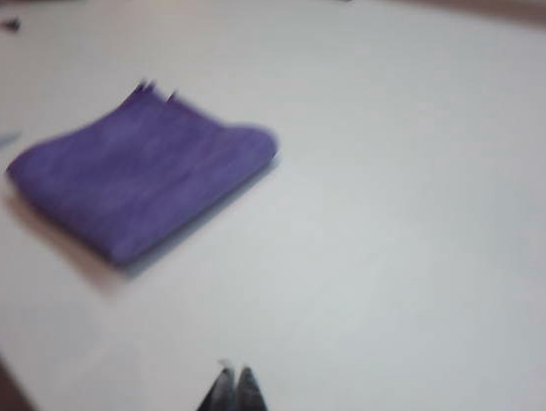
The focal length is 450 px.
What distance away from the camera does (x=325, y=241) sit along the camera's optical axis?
0.293 metres

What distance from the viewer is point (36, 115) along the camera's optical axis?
44.5 centimetres

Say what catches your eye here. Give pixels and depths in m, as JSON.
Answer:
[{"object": "cloth", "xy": [142, 172], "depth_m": 0.343}]

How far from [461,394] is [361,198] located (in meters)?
0.145

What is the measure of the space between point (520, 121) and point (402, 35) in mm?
205

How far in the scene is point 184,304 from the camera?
266mm

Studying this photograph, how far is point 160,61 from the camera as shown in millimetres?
522

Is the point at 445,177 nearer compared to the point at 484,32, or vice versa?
the point at 445,177

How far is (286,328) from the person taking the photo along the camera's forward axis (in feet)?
0.816

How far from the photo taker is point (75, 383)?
0.772ft

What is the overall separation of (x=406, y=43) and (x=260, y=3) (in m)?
0.241

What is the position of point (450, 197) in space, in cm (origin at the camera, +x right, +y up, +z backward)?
(12.5, 0.6, -31.5)

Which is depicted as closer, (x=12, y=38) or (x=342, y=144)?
(x=342, y=144)

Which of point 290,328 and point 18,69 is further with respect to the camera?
point 18,69

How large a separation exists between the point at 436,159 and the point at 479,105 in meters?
0.094

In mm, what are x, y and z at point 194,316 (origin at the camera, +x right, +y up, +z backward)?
(-45, -63, -259)

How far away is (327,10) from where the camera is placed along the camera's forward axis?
60.1 cm

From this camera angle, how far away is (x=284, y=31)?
0.562 metres
